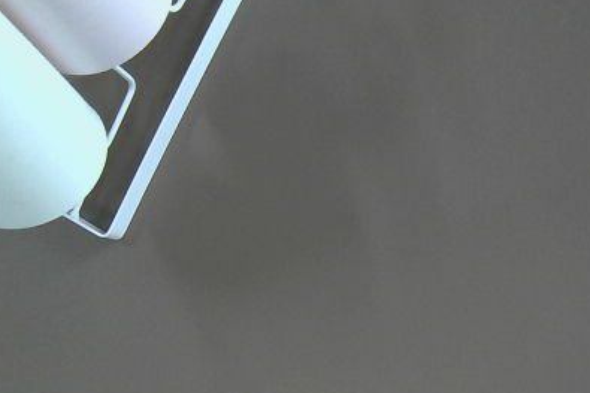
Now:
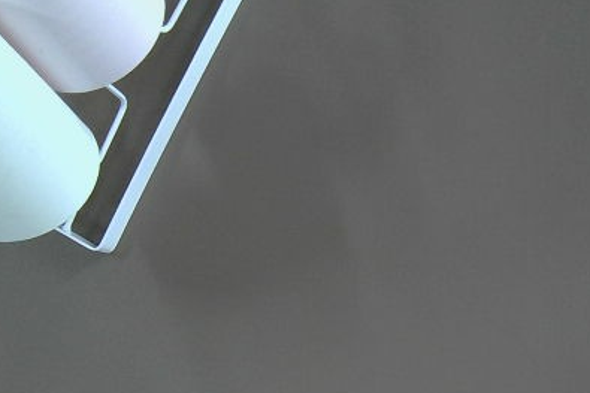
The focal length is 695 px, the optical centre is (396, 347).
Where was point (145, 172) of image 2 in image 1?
[155, 156]
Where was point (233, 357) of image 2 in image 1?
[245, 349]
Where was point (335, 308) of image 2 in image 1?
[350, 299]
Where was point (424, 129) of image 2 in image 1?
[445, 112]
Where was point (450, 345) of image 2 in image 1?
[469, 339]
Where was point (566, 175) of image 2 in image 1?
out of view
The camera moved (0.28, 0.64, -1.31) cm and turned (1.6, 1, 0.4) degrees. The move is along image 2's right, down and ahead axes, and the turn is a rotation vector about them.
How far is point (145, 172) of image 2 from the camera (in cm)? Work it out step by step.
Same point in image 1: (155, 156)
Lens distortion: small
Corrected for the turn = (155, 156) rotated by (-1.6, -1, -0.4) degrees = (142, 177)
Parallax in y = 177 − 172 = 5 px, too small to triangulate
Depth ≈ 41.0 cm
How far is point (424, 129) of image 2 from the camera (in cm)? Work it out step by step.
Same point in image 1: (445, 112)
Lens distortion: small
Corrected for the turn = (445, 112) rotated by (-1.6, -1, -0.4) degrees = (431, 133)
Parallax in x = 431 − 424 = 7 px, too small to triangulate
Depth ≈ 38.6 cm
